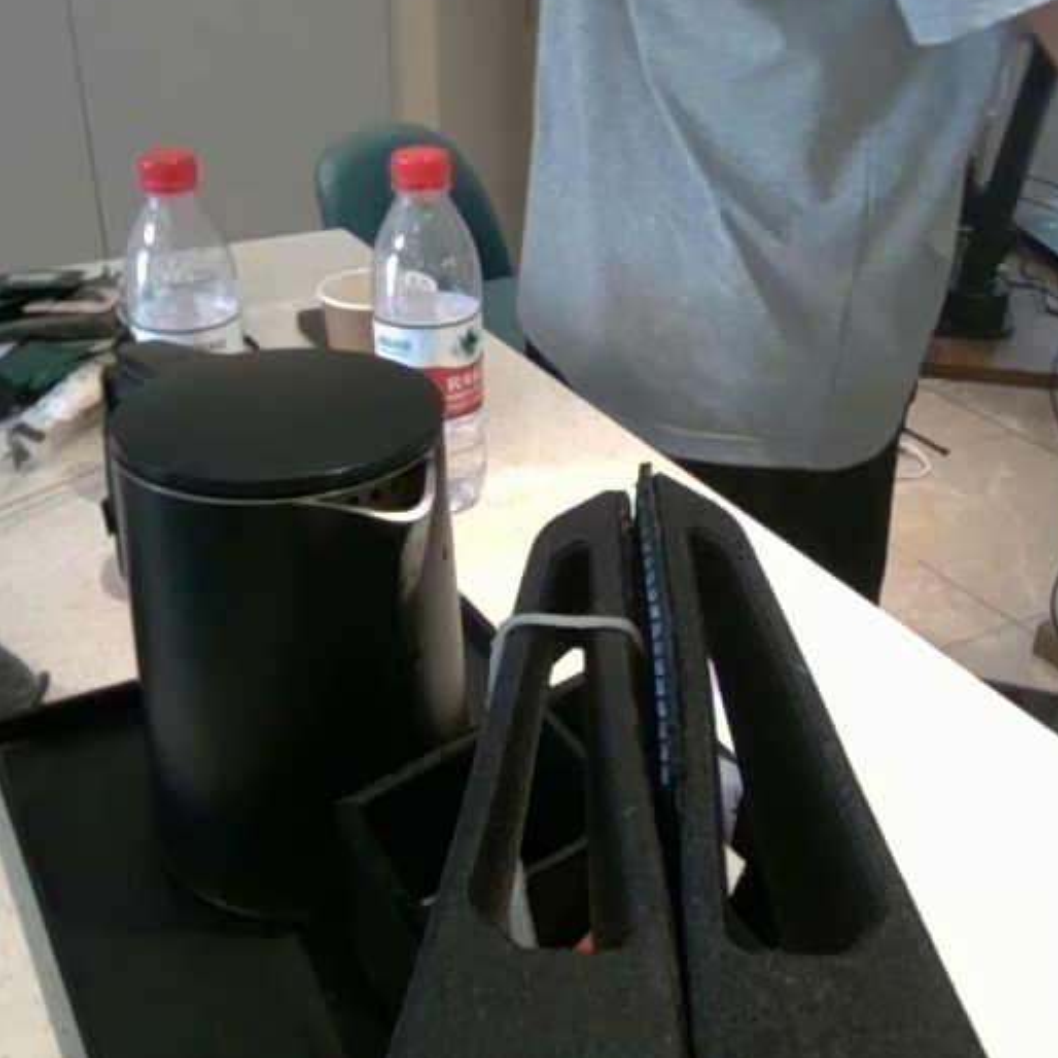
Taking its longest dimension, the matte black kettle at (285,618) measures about 0.19 m.
